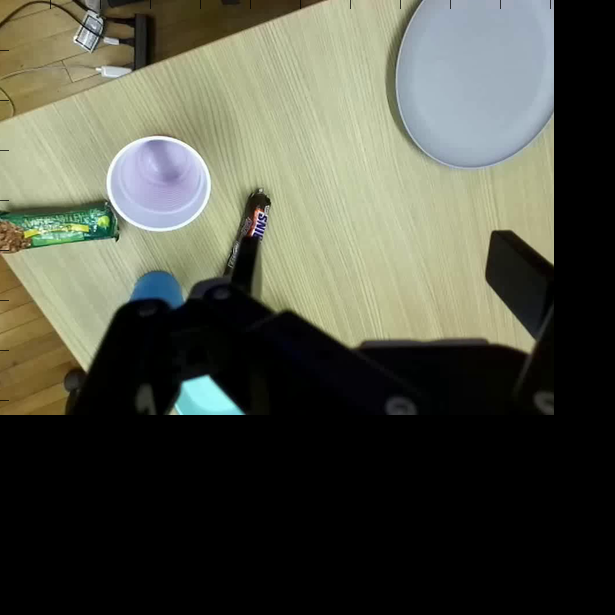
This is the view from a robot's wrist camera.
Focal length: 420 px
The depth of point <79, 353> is 568mm.
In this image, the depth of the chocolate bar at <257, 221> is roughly 525mm.
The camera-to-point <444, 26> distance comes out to 523mm.
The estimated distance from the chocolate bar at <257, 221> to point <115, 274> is 193mm.
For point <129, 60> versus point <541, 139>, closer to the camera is point <541, 139>.
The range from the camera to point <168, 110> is 492mm.
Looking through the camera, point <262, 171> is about 539mm away.
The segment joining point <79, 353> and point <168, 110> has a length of 342mm.
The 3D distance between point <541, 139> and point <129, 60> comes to 955mm.
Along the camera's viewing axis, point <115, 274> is 544mm out.
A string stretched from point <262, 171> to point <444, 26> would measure 292mm.
